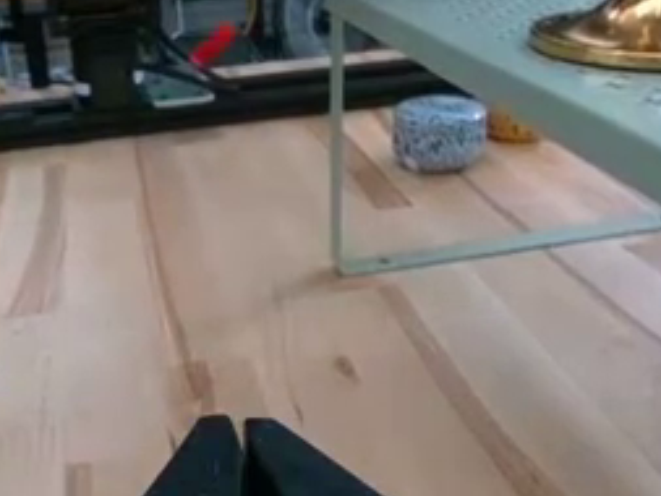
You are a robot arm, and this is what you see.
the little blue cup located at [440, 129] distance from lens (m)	0.587
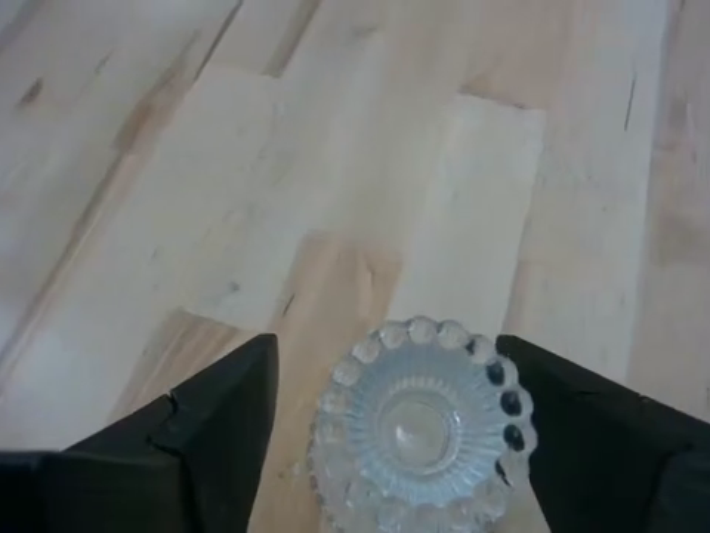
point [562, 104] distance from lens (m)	0.249
